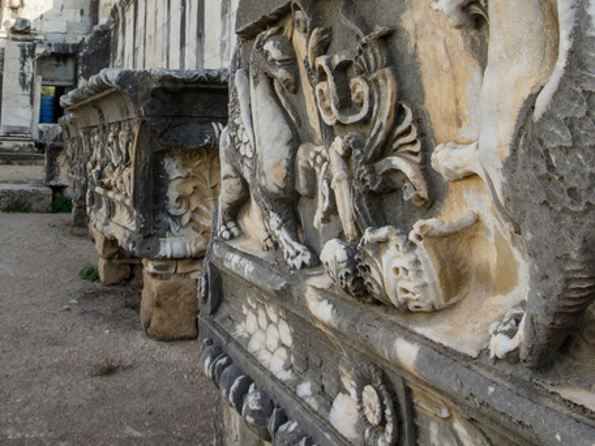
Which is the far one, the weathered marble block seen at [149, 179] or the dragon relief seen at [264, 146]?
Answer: The weathered marble block
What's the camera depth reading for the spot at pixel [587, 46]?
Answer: ~1.27 meters
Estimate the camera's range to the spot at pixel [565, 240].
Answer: ~1.32 meters
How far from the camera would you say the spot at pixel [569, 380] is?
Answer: ~1.36 meters
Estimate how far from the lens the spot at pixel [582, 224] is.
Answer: ~1.30 meters
